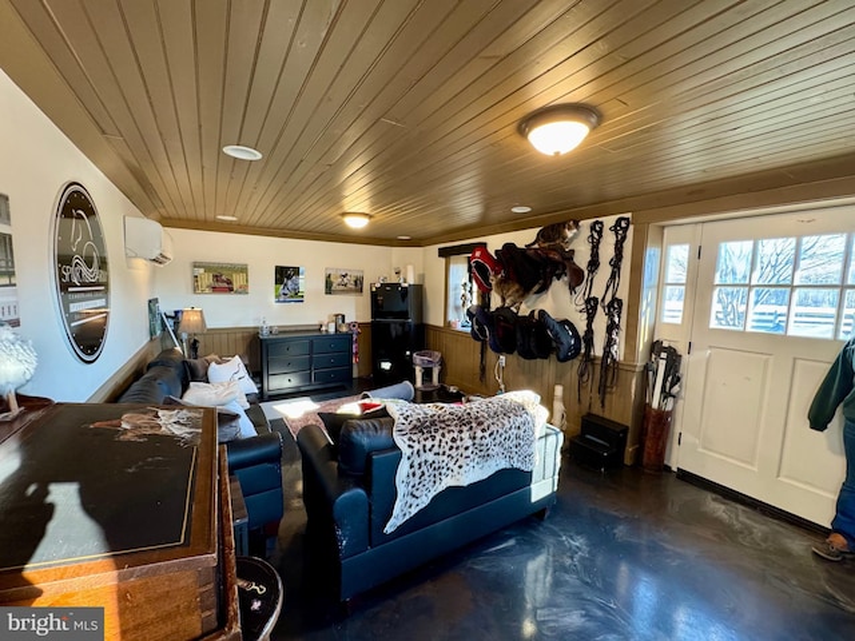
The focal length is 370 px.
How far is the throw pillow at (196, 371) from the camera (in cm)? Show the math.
Edges: (184, 363), (209, 363)
True size ≈ 22.8 cm
Apparent size = 209 - 184 = 25 px
Distance from the camera = focal length · true size / apparent size = 370 · 22.8 / 25 = 337.4 cm
